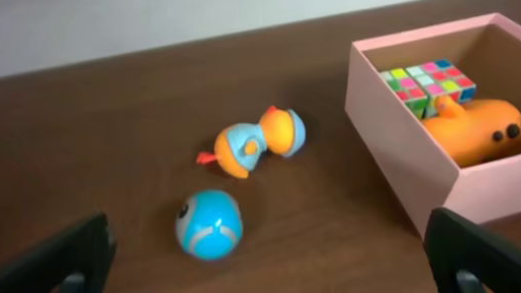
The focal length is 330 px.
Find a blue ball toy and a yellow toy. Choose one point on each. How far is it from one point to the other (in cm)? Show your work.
Blue ball toy: pixel (208, 218), depth ≈ 27.3 cm
Yellow toy: pixel (245, 139), depth ≈ 34.3 cm
Difference in the image plane ≈ 6.4 cm
Depth difference = 34.3 − 27.3 = 7.0 cm
Straight-line distance = √(difference in the image plane² + depth difference²) = √(6.4² + 7.0²) = 9.5 cm
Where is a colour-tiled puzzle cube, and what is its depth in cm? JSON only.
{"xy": [435, 77], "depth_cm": 37.7}
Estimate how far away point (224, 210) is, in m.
0.281
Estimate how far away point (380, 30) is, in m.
0.576
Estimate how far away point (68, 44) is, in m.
0.557
